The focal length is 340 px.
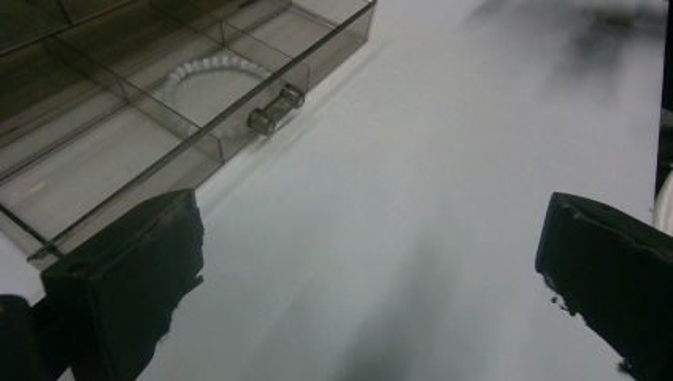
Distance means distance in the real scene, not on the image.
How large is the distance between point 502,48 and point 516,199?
0.150 metres

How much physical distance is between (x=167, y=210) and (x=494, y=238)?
0.142 m

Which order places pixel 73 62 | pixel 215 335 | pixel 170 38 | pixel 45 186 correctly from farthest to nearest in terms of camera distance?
pixel 170 38 → pixel 73 62 → pixel 45 186 → pixel 215 335

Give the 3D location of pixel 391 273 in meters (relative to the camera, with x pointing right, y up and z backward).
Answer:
(0.024, -0.035, -0.144)

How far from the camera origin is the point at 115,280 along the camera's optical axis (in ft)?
0.193

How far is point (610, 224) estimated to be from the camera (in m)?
0.067

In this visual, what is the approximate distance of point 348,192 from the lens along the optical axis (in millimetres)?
166

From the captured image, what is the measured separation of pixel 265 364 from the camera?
0.388ft

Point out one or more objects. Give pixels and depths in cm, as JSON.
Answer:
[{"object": "drawer handle", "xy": [276, 108], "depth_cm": 17.6}]

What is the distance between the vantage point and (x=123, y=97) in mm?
181

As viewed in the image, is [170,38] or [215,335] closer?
[215,335]

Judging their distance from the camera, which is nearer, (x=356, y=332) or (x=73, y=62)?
(x=356, y=332)

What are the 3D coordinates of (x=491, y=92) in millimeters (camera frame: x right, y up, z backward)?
(105, 65, -230)

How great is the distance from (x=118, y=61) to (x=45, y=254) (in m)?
0.136

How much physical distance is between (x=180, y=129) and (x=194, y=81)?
0.041 meters

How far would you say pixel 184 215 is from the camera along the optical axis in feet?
0.269

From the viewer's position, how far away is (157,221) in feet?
0.239

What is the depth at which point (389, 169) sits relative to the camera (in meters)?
0.179
